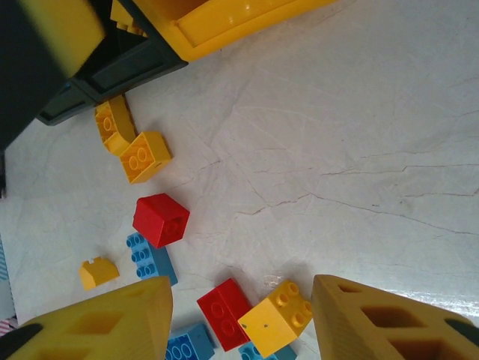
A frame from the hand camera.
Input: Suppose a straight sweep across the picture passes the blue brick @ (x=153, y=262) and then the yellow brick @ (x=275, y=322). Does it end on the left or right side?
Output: right
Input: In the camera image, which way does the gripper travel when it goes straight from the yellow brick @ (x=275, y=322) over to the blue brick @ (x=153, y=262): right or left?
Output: left
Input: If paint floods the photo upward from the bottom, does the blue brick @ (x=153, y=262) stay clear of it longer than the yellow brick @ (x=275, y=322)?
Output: yes
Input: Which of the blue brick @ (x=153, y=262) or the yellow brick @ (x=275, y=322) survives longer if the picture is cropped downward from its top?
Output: the yellow brick
